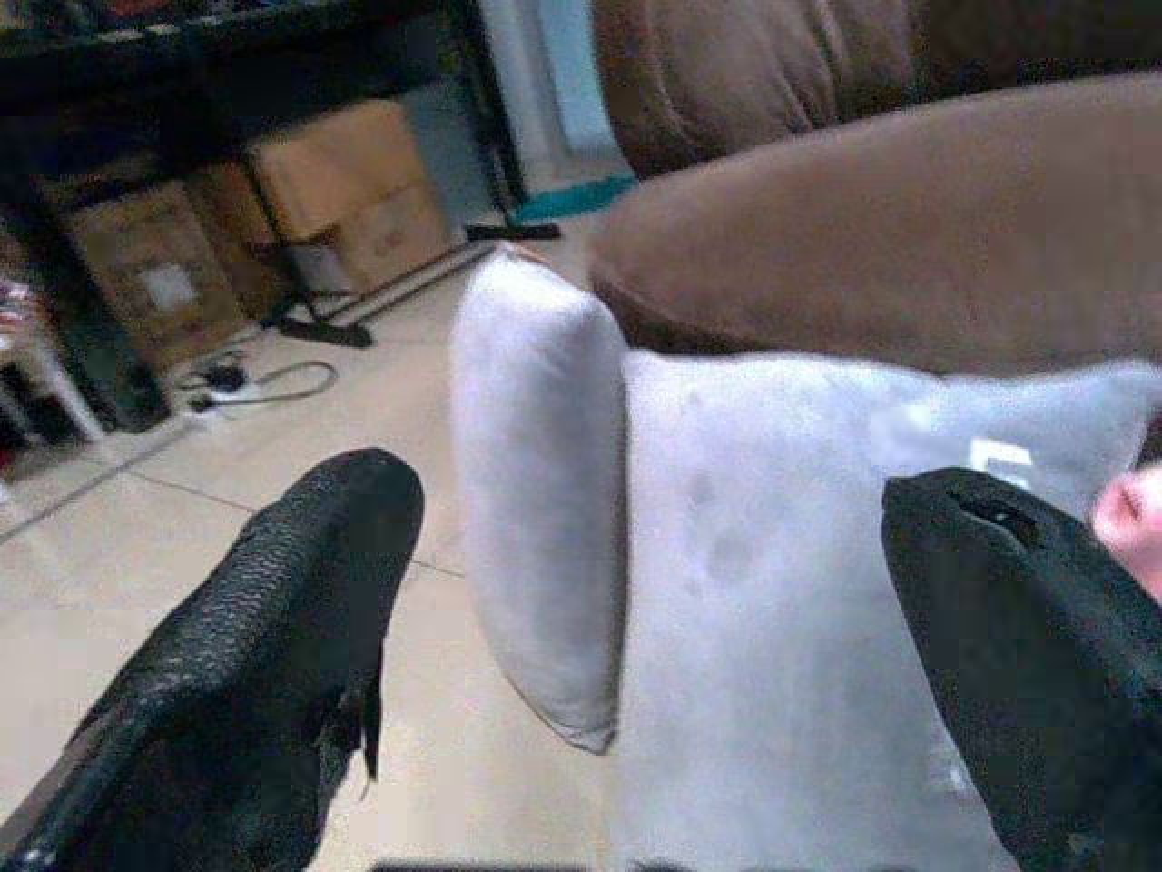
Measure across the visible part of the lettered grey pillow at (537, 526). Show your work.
True span ≈ 40.0 cm
Endpoints: (536, 710), (539, 263)
Apparent span = sqrt((539 - 536)^2 + (710 - 263)^2) = 447 px
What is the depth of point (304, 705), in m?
0.067
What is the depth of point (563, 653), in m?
0.624
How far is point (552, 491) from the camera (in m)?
0.558
